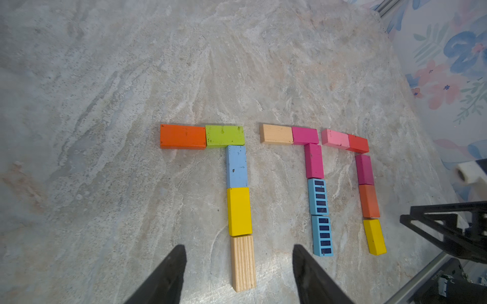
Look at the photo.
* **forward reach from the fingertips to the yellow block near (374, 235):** 163 millimeters.
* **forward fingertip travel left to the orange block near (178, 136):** 158 millimeters.
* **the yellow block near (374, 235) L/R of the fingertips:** Right.
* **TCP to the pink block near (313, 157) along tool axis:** 215 millimeters.
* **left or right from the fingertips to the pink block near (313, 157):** Right.
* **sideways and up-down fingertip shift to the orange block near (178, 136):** 85 millimeters to the left, 3 millimeters up.
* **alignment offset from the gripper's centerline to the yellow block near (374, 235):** 259 millimeters to the right, 190 millimeters down.
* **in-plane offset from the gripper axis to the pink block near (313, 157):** 136 millimeters to the right, 58 millimeters down.
